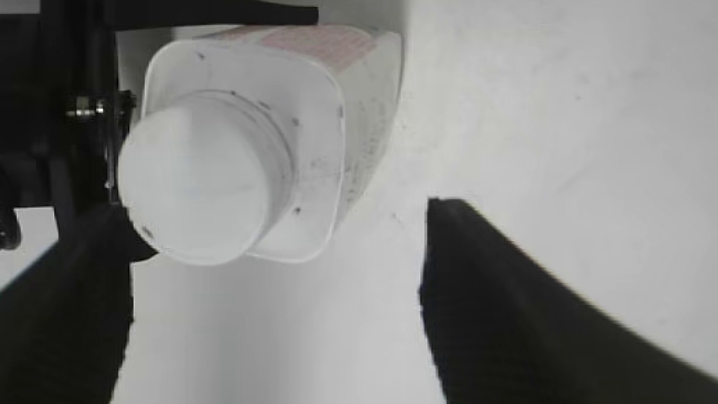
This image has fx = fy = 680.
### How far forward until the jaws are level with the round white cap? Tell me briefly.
Still 2.3 cm.

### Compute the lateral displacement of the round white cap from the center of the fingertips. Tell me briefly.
Something like 1.4 cm to the left.

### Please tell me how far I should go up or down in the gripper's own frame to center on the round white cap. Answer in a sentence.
Moving 0.4 cm up aligns it.

